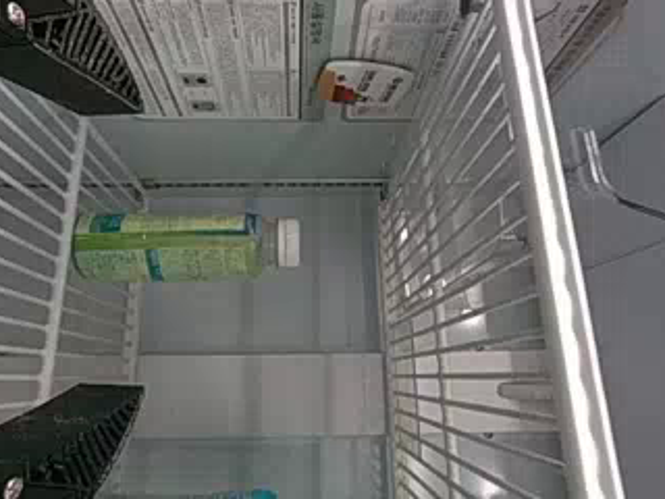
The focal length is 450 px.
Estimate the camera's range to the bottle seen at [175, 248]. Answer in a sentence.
The estimated depth of the bottle seen at [175, 248] from the camera is 13.5 inches.

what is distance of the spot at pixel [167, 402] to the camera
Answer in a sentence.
Judging by eye, the spot at pixel [167, 402] is 18.2 inches from the camera.

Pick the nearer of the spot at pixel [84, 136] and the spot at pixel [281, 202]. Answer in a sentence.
In the comparison between the spot at pixel [84, 136] and the spot at pixel [281, 202], the closer to the camera is the spot at pixel [84, 136].

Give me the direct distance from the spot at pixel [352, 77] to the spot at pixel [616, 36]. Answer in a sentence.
In the real scene, the spot at pixel [352, 77] and the spot at pixel [616, 36] are separated by 7.0 inches, point to point.

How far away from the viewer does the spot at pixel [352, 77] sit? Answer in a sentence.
The estimated depth of the spot at pixel [352, 77] from the camera is 13.0 inches.

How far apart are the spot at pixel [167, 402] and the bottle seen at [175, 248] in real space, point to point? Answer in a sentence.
The spot at pixel [167, 402] and the bottle seen at [175, 248] are 8.1 inches apart.

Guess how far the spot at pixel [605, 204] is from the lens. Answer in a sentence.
Looking through the camera, the spot at pixel [605, 204] is about 8.5 inches away.

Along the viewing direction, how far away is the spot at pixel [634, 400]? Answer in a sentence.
The distance between the lens and the spot at pixel [634, 400] is 15.9 inches.

